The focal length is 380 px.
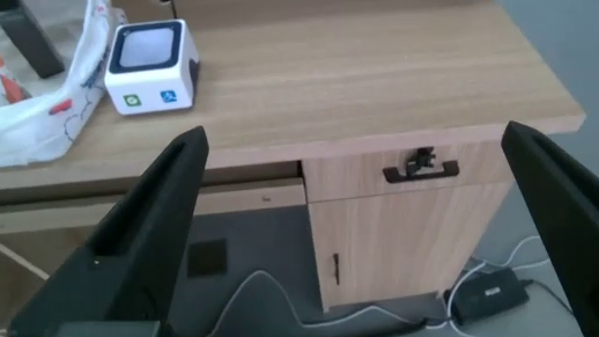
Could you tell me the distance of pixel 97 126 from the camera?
0.500 meters

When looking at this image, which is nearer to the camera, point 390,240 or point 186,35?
point 186,35

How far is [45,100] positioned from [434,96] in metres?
0.466

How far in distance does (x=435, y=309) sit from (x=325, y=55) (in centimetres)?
83.0

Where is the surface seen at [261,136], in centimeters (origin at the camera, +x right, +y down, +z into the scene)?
(-4.5, -4.0, 46.7)

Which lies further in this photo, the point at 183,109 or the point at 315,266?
the point at 315,266

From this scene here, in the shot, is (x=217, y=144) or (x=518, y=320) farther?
(x=518, y=320)

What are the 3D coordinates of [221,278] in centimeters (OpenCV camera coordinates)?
(-23.1, 32.7, 115.3)

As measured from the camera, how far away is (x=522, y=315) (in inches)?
40.89

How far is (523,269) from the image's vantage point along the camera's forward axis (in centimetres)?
112.4

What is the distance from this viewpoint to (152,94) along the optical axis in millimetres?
483

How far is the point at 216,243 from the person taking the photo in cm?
121.6

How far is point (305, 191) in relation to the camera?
1.868ft

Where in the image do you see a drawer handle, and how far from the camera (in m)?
(420,166), 0.512 m

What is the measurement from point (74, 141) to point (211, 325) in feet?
2.488

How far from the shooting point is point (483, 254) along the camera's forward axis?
117.1cm

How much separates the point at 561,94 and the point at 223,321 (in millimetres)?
980

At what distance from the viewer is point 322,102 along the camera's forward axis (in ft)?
1.630
